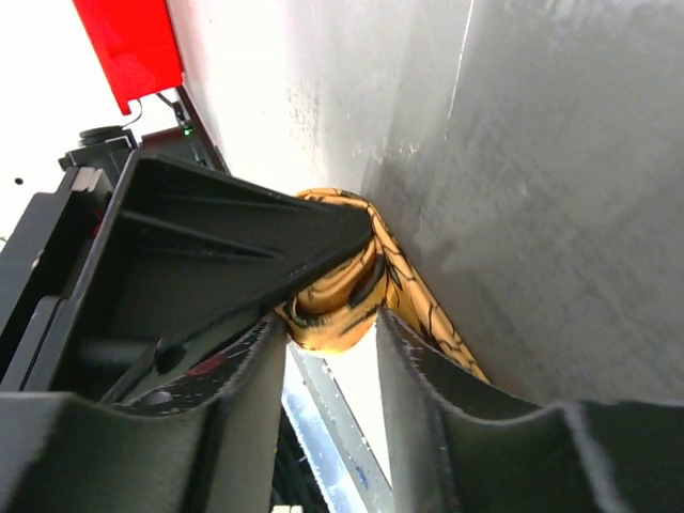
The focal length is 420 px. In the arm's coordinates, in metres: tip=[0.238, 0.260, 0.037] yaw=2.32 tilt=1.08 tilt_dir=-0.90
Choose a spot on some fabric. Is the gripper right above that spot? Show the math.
Fabric: pixel (333, 312)
Going straight down, the gripper lands at: (394, 290)
Error right in the image ≈ 0.002 m
Error up in the image ≈ 0.005 m (measured parallel to the ground, though from here the point appears below the landing spot)
Image right, in the arm's axes = (cos(yaw), sin(yaw)) = (cos(2.32), sin(2.32)) = (-0.681, 0.732)
Image up, in the arm's axes = (-sin(yaw), cos(yaw)) = (-0.732, -0.681)
Move = error right · image right + error up · image up = 0.002 · (-0.681, 0.732) + 0.005 · (-0.732, -0.681) = (-0.005, -0.002) m
New position = tip + move = (0.238, 0.260) + (-0.005, -0.002) = (0.233, 0.258) m
Length of the move = √((-0.005)² + (-0.002)²) = 0.005 m
Lined up (within 0.02 m)? 0.005 < 0.02, so yes
